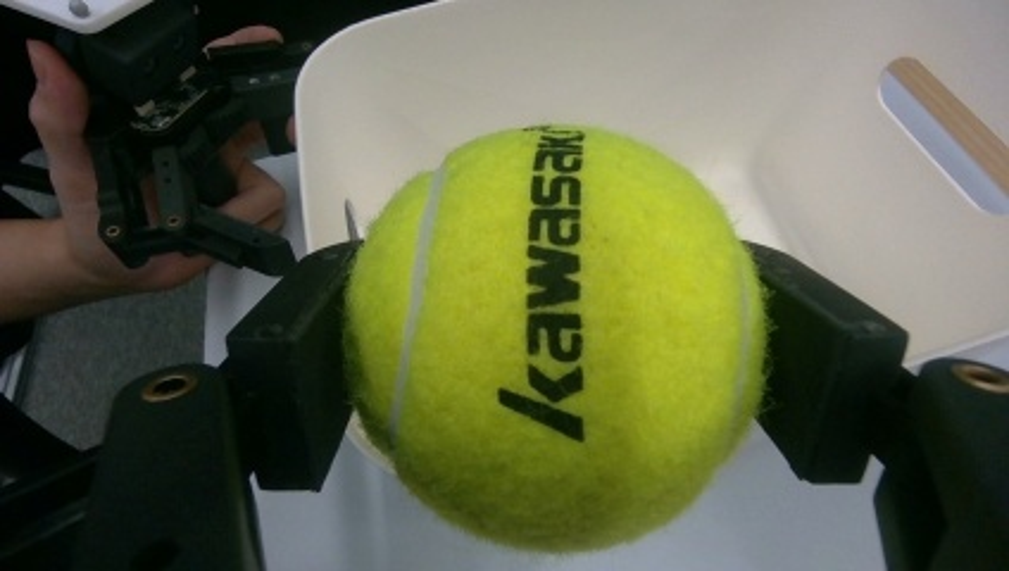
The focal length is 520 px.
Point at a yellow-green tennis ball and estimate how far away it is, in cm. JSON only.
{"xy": [555, 300], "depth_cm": 6.7}
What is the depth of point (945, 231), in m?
0.228
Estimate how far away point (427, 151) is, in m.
0.264
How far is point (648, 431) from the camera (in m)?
0.066
